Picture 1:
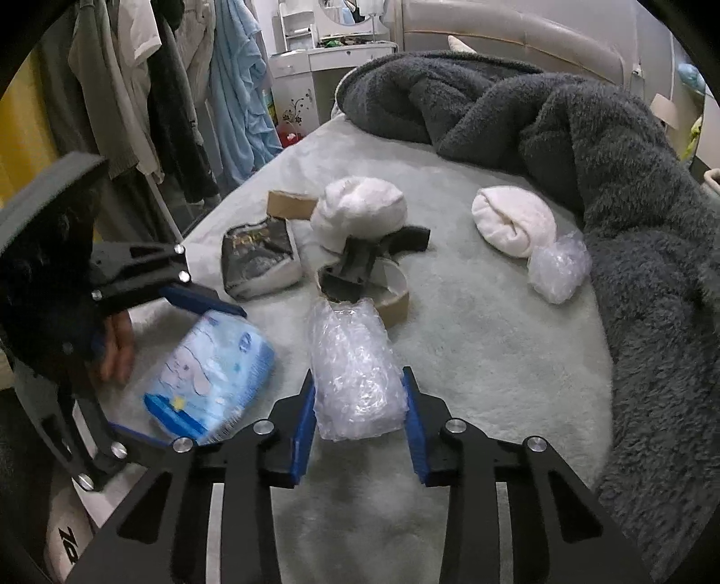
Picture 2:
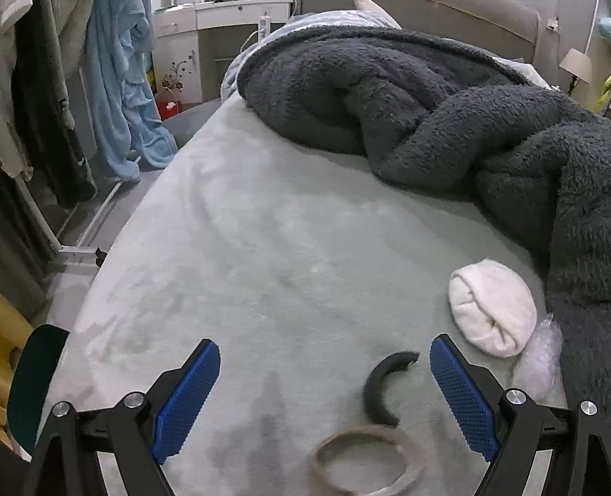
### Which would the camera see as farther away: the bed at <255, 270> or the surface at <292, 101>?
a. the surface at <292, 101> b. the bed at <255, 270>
a

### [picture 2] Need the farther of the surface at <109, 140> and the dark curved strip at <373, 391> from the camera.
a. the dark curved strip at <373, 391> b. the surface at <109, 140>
b

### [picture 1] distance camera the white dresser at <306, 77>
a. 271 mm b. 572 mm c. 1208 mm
c

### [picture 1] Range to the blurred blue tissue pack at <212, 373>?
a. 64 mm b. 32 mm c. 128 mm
c

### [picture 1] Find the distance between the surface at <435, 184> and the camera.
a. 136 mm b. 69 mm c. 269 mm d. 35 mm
c

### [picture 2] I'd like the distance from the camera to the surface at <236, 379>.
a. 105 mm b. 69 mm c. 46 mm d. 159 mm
d

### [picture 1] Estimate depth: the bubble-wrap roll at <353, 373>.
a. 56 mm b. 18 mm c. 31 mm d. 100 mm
d

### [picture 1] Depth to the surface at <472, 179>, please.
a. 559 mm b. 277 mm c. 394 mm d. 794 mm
b

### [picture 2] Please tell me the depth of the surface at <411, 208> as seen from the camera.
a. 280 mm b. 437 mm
a

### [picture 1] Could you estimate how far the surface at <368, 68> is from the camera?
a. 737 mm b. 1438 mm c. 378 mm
c

